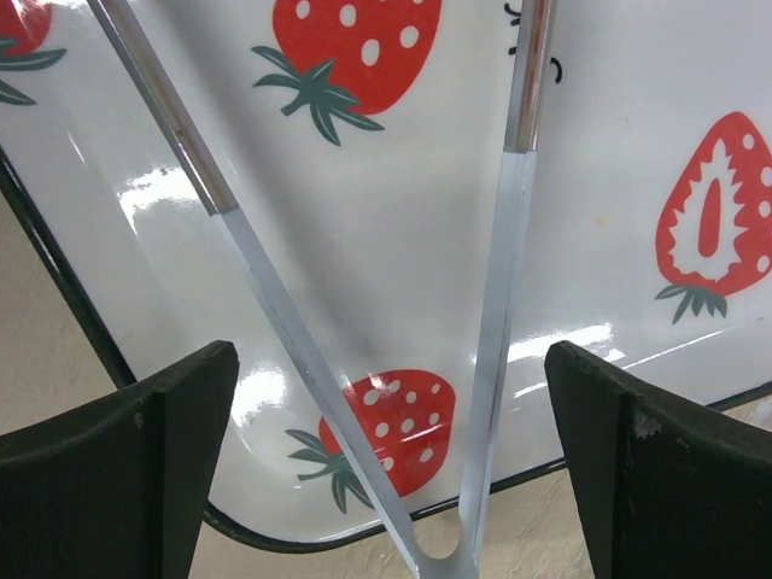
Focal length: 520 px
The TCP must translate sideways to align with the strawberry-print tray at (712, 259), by 110 mm to the right.
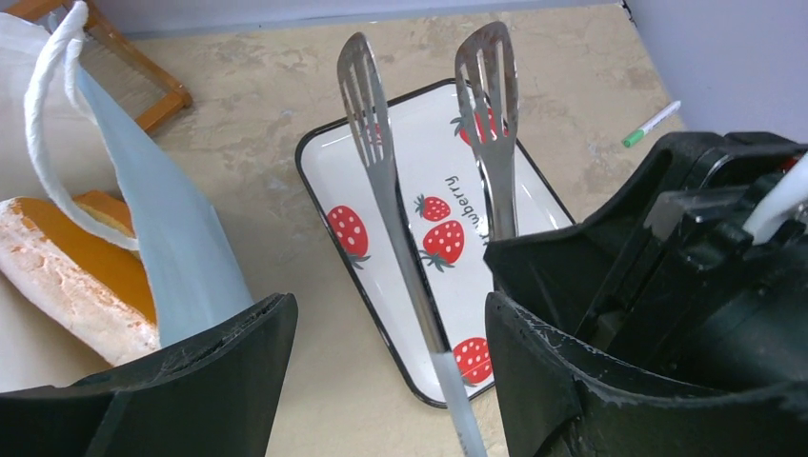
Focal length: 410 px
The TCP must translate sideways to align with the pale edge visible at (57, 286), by 218 mm to the left.
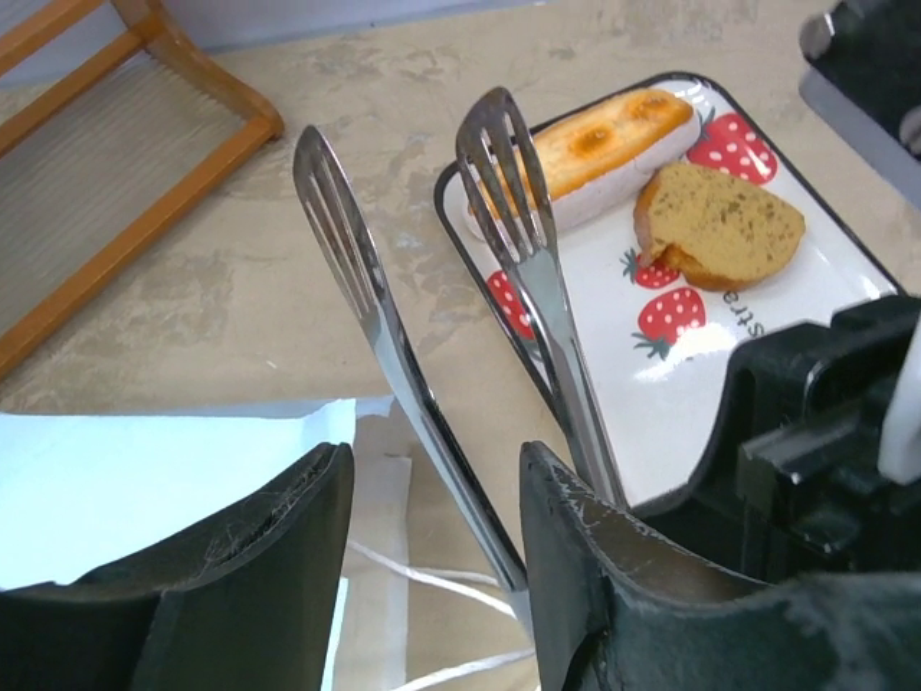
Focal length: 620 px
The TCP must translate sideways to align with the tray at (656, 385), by 141 mm to the right.
